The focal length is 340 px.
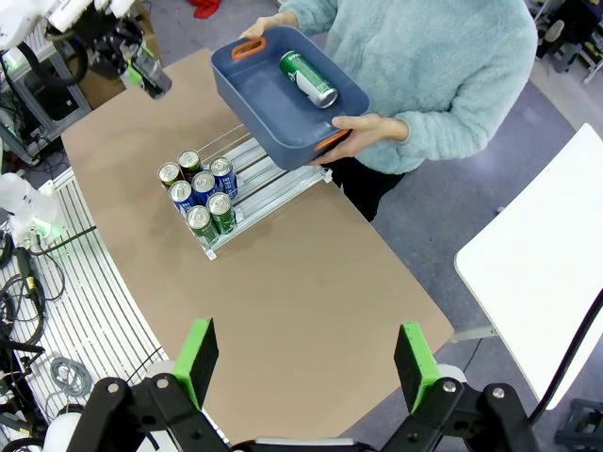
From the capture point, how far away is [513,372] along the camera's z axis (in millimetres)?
1594

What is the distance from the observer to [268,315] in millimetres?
767

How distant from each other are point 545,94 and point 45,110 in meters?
4.077

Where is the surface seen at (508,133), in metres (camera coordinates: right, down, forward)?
(1.587, -0.774, 2.158)

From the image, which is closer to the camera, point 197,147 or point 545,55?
point 197,147

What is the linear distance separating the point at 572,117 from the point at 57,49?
13.418ft

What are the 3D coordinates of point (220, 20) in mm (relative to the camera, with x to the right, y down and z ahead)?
(-639, -1733, 2299)

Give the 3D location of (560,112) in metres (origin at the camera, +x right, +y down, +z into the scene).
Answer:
(2.431, -1.142, 2.340)

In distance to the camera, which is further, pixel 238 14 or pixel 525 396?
pixel 238 14

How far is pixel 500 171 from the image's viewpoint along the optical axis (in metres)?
2.027

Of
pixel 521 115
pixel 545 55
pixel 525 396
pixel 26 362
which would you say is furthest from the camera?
pixel 545 55

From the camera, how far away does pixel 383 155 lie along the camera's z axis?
827 millimetres

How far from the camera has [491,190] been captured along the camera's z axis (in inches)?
77.53

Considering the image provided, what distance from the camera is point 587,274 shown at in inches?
33.51

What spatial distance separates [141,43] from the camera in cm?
50.3

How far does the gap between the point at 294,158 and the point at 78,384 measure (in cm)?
88.7

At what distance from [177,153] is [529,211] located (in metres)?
1.090

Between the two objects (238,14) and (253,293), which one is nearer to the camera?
(253,293)

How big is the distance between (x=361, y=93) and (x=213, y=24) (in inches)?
91.85

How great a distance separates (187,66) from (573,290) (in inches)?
58.52

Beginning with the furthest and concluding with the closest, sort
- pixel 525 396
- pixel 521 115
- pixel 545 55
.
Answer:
pixel 545 55 → pixel 521 115 → pixel 525 396

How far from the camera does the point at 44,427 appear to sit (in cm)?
70.2

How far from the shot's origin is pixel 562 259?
2.831 ft
